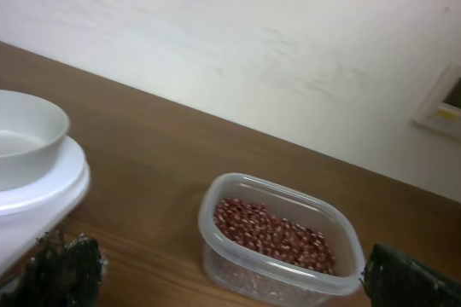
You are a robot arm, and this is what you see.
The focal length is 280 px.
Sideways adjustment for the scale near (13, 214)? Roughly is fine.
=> 197mm to the left
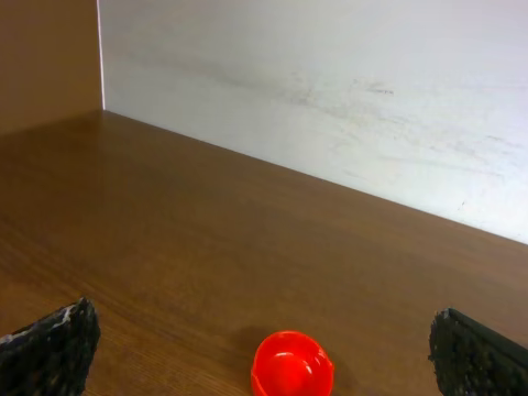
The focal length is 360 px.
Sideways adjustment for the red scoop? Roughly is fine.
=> 18mm to the right
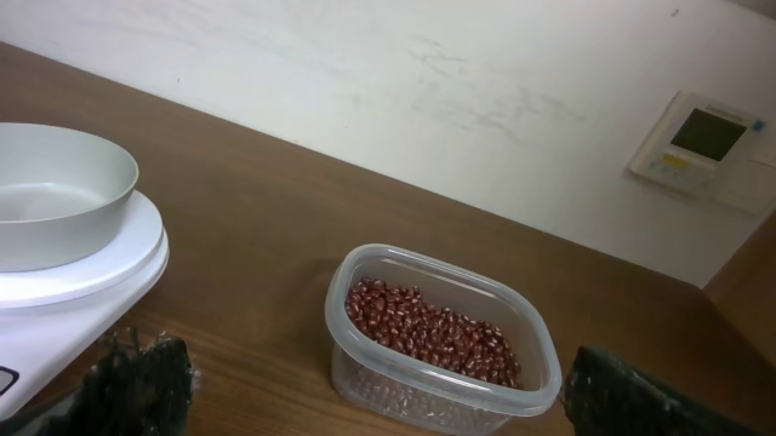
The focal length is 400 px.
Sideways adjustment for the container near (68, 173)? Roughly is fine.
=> 239mm to the left
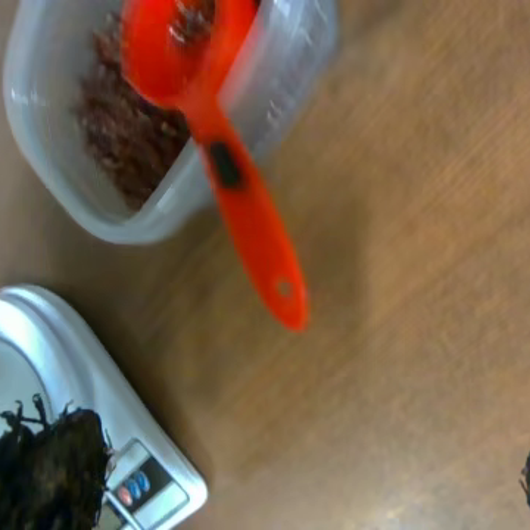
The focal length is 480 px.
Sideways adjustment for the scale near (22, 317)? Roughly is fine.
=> 209mm to the left
